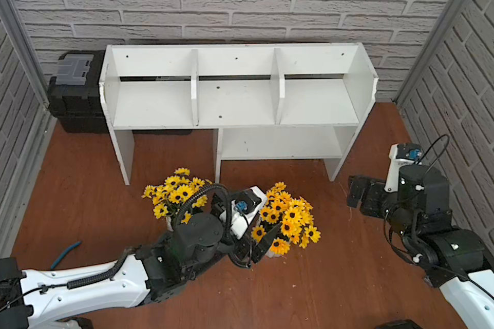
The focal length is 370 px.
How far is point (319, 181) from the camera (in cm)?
103.9
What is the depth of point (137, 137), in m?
1.115
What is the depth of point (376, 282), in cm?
86.9
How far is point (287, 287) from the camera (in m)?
0.860
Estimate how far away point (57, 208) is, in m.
0.983
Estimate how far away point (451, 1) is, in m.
0.980
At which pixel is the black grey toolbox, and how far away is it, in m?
(74, 94), 1.026 m
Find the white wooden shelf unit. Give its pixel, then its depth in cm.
(264, 99), 89.4 cm
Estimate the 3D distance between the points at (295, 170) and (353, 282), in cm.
32.3
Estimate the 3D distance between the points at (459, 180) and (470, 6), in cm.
45.4
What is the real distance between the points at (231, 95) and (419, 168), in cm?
44.2
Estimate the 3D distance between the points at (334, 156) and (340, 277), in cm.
29.4
